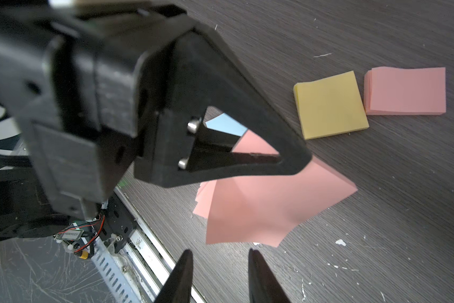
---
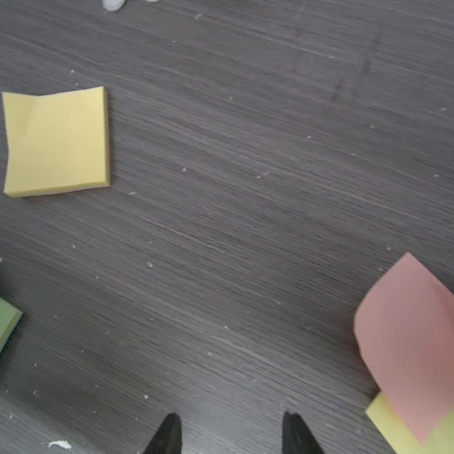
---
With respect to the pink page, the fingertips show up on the left side of the frame.
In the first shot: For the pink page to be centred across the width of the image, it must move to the left.
